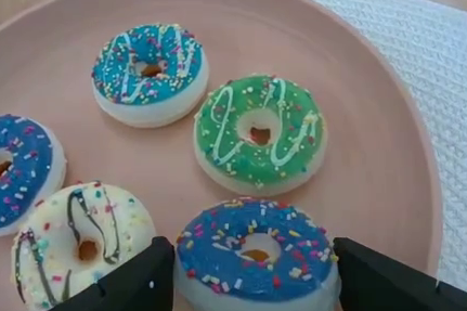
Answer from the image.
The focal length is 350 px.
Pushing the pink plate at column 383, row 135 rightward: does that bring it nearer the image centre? no
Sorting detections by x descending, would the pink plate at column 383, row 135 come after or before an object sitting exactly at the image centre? before
